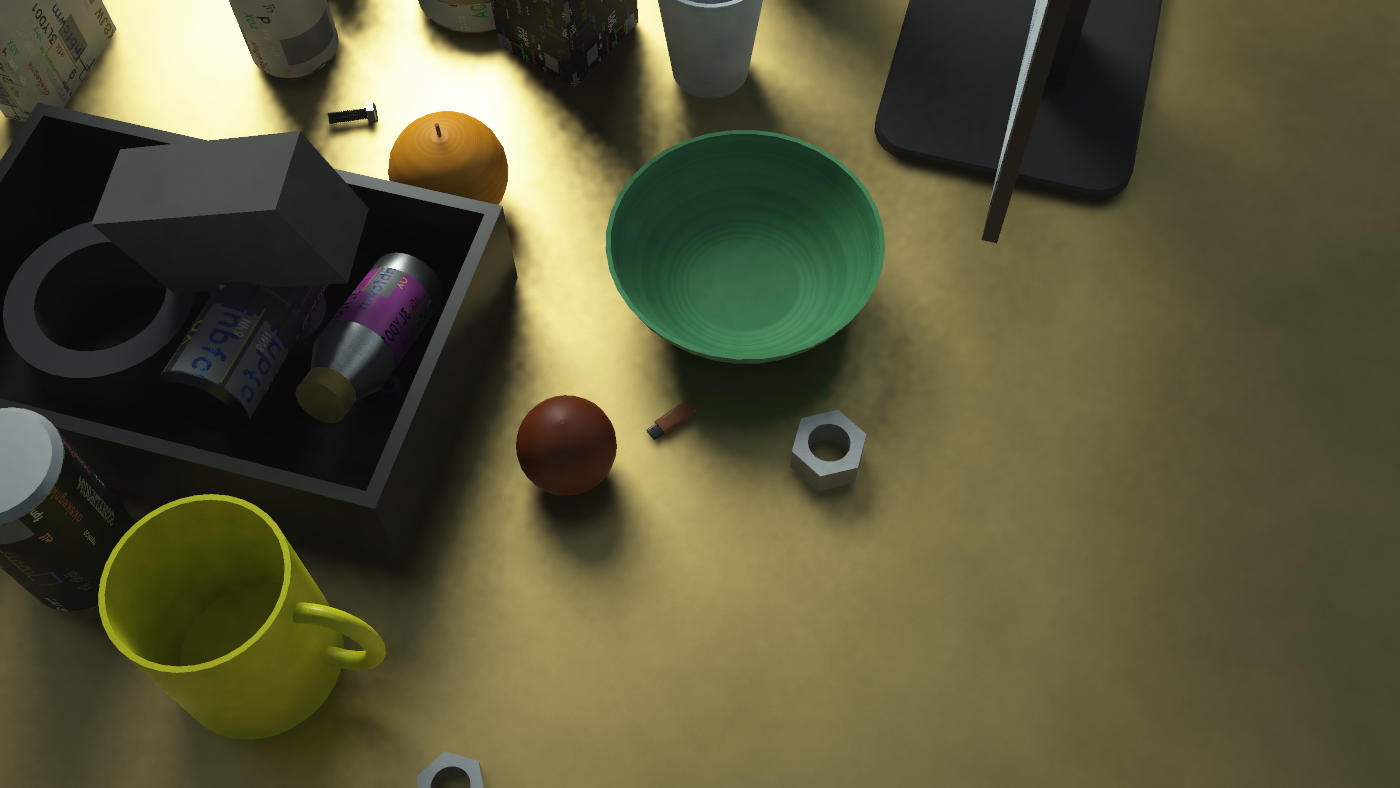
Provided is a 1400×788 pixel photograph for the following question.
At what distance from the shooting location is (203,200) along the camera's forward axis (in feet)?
2.454

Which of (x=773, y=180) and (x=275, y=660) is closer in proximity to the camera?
(x=275, y=660)

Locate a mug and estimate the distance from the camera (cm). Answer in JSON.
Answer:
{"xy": [217, 601], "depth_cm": 78.4}

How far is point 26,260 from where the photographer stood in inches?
33.04

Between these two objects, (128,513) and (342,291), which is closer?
(128,513)

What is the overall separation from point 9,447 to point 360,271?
253mm

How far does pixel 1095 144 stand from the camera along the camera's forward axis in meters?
0.928

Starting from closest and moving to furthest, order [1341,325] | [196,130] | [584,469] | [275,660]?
1. [275,660]
2. [584,469]
3. [1341,325]
4. [196,130]

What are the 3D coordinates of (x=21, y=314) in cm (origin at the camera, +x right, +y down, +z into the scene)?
(-39.2, -4.6, 82.1)

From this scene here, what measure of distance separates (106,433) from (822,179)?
439 millimetres

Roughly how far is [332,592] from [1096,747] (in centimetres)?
42.2

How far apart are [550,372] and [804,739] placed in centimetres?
26.7

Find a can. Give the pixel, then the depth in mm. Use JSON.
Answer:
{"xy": [53, 514], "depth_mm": 702}

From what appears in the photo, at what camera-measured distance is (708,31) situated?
0.894 metres

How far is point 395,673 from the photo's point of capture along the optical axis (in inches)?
30.23

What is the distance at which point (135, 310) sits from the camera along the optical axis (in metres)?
0.879

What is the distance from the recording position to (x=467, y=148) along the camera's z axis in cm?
86.0

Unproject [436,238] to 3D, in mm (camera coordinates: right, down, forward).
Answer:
(-160, -94, 862)

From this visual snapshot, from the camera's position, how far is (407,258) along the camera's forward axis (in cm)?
84.3
